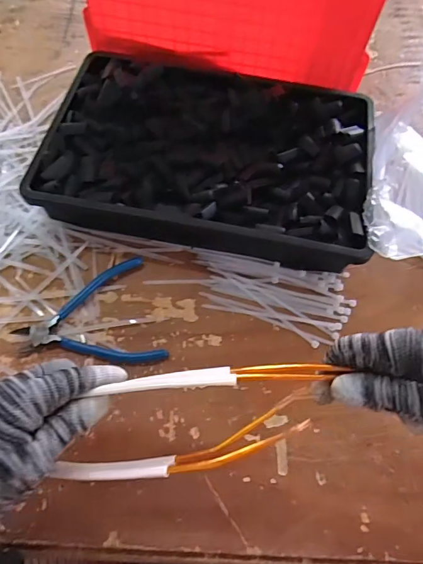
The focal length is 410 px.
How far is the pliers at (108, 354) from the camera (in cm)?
42.5
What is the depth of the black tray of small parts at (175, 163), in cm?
49.3
